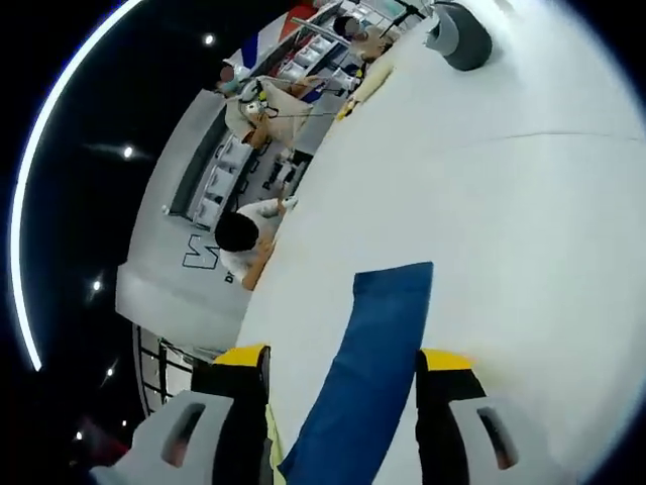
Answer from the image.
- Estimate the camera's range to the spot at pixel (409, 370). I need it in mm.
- Estimated at 129 mm.
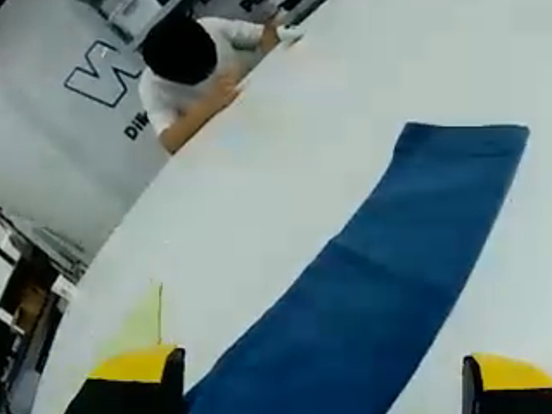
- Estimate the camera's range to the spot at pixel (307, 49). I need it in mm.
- Estimated at 704 mm.
